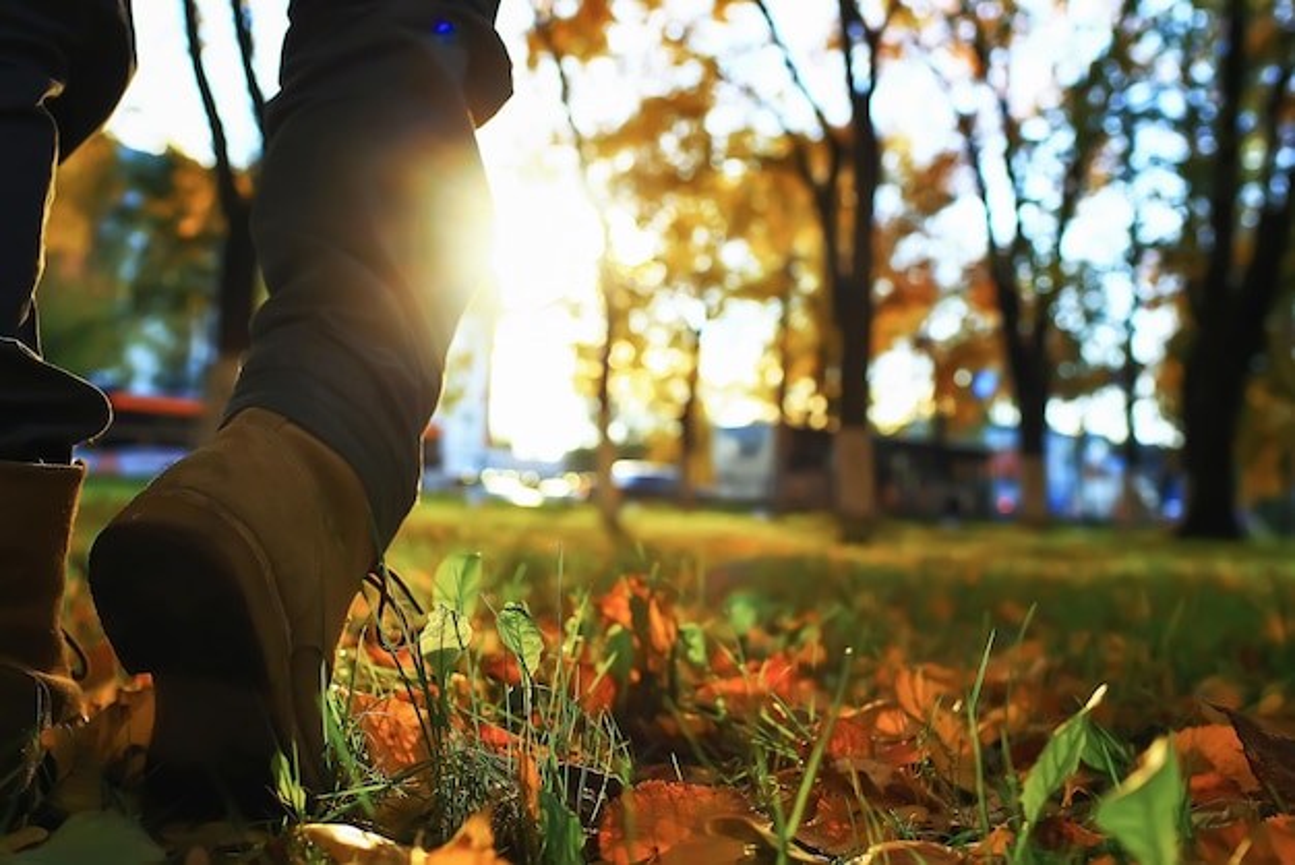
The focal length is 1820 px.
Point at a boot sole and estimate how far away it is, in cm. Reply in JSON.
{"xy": [197, 648], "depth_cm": 104.2}
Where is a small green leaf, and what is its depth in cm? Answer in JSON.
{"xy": [1058, 760], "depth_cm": 95.9}
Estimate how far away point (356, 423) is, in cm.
118.0
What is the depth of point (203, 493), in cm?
106.1
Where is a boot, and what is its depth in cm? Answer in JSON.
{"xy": [238, 603], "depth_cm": 103.2}
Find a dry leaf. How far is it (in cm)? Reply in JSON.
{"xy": [392, 731], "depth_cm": 120.6}
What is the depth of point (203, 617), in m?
1.03
